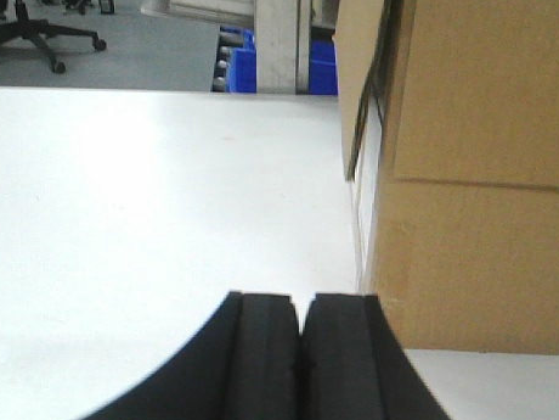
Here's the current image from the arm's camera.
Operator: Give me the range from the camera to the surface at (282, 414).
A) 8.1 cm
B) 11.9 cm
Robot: A
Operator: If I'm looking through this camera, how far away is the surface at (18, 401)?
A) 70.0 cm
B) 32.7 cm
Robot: B
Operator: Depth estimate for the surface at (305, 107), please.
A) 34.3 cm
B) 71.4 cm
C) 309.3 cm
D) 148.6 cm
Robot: B
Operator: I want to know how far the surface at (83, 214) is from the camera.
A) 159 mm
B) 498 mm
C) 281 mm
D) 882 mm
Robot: B
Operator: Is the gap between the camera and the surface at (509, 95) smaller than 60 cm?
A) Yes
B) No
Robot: A
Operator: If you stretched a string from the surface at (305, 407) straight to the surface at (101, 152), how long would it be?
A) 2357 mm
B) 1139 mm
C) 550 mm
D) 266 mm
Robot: C
